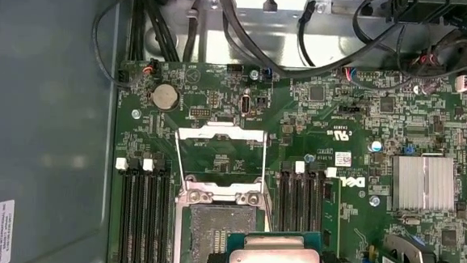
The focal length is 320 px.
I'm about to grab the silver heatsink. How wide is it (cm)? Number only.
4.6

